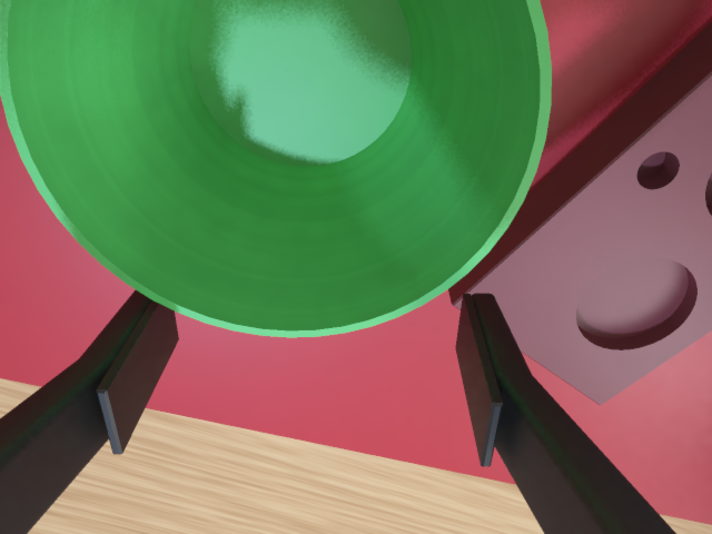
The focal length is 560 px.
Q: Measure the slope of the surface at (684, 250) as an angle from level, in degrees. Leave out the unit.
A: 0
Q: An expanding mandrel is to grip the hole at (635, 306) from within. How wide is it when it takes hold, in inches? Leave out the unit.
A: 1.3
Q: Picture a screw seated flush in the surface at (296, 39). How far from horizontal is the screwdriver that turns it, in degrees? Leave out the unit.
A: 90
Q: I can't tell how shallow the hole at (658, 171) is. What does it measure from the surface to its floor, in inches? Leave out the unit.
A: 0.3
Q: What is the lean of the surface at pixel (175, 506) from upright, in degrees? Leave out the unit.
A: 90
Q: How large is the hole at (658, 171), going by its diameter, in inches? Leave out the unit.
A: 0.4
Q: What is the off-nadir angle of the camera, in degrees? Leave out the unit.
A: 34
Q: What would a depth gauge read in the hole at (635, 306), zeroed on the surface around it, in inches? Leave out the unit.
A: 0.2
